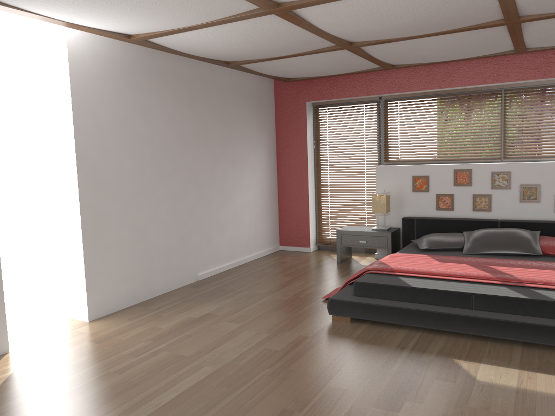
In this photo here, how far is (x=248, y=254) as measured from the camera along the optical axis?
6.34 m

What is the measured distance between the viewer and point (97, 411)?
8.62 feet

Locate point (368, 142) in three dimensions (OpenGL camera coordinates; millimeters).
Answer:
(1218, 883, -6448)

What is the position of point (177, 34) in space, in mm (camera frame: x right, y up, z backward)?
(-808, 1403, -3883)

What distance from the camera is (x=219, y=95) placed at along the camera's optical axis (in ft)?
18.7

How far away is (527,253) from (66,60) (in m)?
4.50

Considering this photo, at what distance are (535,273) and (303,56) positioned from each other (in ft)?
9.61

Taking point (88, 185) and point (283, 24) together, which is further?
point (88, 185)

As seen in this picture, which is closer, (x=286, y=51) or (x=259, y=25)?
(x=259, y=25)

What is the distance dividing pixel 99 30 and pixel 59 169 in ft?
4.03

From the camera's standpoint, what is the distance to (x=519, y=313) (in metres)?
3.39

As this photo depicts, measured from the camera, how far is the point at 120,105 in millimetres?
4391

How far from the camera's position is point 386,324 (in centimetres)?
382

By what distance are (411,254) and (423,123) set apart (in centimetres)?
207

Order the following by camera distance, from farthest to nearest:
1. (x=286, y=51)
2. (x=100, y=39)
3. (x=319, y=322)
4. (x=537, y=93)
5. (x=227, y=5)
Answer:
(x=537, y=93), (x=286, y=51), (x=100, y=39), (x=319, y=322), (x=227, y=5)

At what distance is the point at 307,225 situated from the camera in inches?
268

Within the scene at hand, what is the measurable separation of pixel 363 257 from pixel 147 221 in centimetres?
298

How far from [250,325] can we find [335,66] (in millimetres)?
3022

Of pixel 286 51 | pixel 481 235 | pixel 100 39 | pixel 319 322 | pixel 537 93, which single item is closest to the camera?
pixel 319 322

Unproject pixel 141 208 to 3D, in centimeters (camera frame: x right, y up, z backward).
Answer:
(-132, 0, -464)

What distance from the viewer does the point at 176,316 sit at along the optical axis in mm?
4196

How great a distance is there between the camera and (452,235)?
517cm

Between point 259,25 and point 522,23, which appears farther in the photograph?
point 522,23
